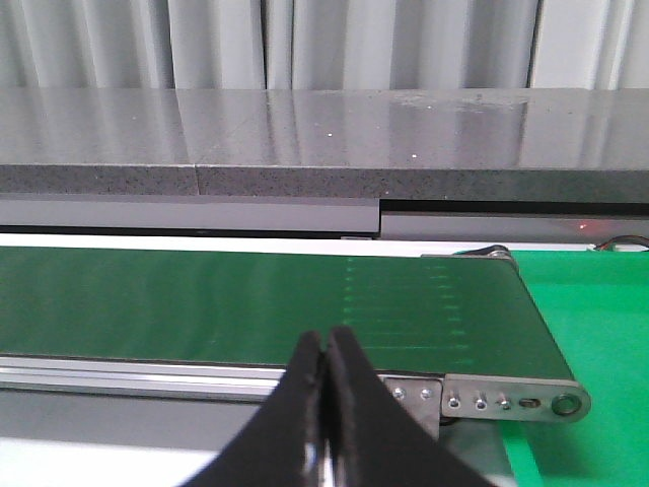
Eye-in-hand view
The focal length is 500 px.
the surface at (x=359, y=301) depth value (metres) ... 0.37
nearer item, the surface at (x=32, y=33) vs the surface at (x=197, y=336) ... surface at (x=197, y=336)
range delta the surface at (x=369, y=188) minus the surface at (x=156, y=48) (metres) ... -0.60
